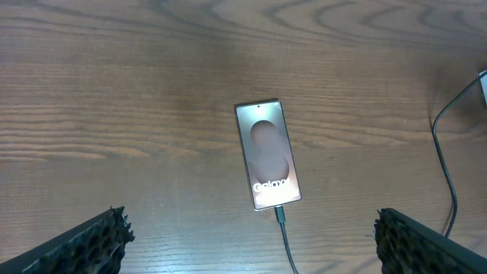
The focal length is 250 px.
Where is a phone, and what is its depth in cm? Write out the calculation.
Pixel: (261, 122)
Edges: (256, 102), (278, 204)
Size in pixels = √((278 - 256)² + (204 - 102)²) = 104 px
Real size ≈ 16.3 cm
Distance from the camera = focal length · real size / size in pixels = 250 · 16.3 / 104 = 39.2 cm
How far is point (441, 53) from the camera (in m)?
0.500
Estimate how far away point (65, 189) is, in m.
0.333
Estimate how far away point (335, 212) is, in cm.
39.7
